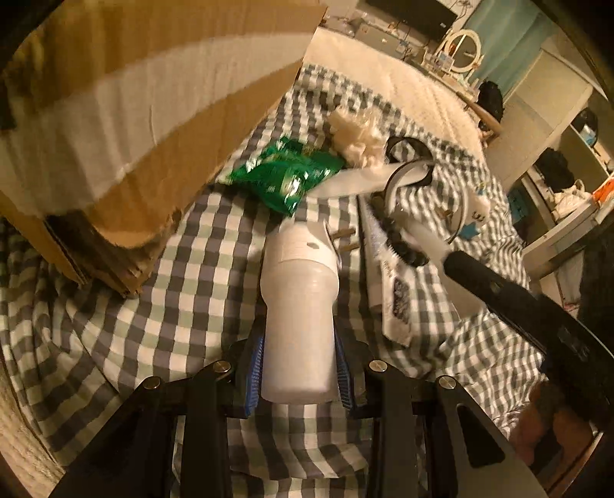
In this photo, of pixel (447, 308) and pixel (162, 385), the one closer to the camera is pixel (162, 385).
From pixel (376, 186) to pixel (359, 268) it is 9 cm.
Along the camera's viewing axis, pixel (359, 268) is 18 cm out.
The depth of pixel (267, 367) is 9 cm.
